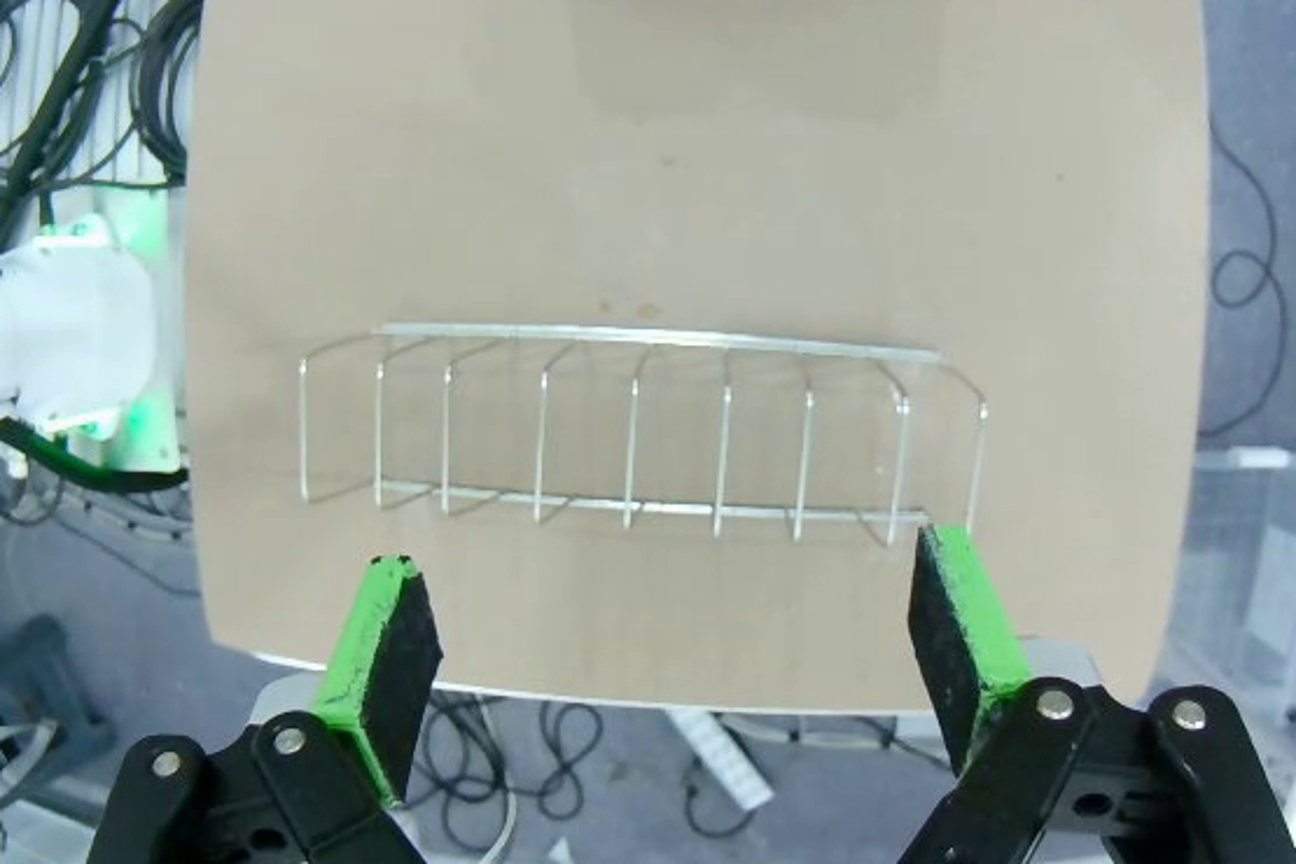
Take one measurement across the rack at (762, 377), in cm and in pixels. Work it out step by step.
Actual size ≈ 10.8 cm
Edge pixels: (631, 529), (647, 329)
Size in the image = √((647 − 631)² + (529 − 329)²) = 201 px
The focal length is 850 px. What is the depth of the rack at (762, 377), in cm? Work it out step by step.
Distance from the camera = focal length × actual size / size in the image = 850 × 10.8 / 201 = 45.7 cm
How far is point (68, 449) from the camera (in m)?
0.586
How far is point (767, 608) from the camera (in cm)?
45.3
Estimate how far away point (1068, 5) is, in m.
0.416
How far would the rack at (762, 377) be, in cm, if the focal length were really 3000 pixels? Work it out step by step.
Distance from the camera = focal length × actual size / size in the image = 3000 × 10.8 / 201 = 161.2 cm
